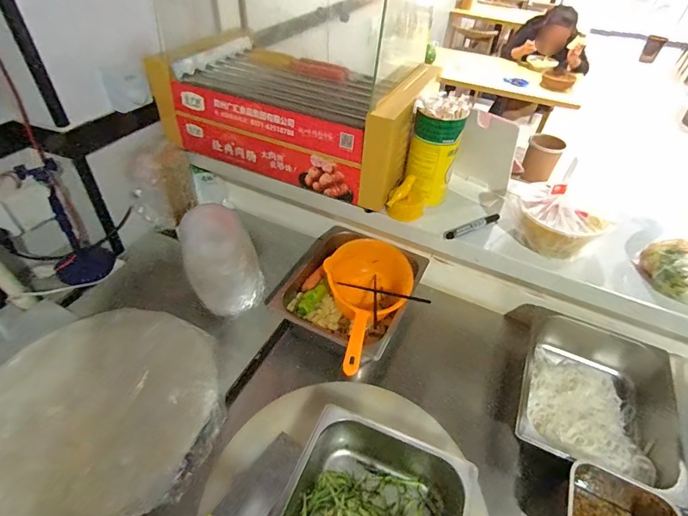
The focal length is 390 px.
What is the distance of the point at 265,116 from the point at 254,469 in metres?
0.676

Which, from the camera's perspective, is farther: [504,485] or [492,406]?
[492,406]

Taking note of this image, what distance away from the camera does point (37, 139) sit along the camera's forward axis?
2.660 ft

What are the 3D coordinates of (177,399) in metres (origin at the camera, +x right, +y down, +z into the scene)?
(-0.291, 0.248, 0.688)

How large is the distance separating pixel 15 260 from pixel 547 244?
3.665ft

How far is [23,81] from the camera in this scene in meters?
0.773

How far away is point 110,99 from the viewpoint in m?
0.859

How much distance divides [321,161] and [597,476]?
732 mm

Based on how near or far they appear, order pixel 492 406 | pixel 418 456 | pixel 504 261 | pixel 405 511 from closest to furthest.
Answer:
1. pixel 405 511
2. pixel 418 456
3. pixel 504 261
4. pixel 492 406

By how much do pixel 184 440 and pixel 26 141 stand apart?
0.721 meters

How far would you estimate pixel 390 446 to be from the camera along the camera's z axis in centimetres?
72.0

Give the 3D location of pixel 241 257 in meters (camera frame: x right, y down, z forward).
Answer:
(-0.213, -0.001, 0.813)

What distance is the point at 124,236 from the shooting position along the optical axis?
1019 millimetres

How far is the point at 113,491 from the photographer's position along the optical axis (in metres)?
0.592

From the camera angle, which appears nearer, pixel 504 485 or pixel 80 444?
pixel 80 444

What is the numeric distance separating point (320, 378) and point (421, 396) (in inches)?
9.61

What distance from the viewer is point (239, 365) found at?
813 mm

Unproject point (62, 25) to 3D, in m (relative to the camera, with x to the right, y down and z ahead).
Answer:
(-0.544, -0.450, 0.760)

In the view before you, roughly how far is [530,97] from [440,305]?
2.134 meters

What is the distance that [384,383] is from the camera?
0.925 metres

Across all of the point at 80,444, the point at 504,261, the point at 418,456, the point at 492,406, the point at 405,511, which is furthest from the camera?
the point at 492,406

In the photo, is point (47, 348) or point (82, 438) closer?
point (82, 438)

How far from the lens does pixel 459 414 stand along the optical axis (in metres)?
0.875
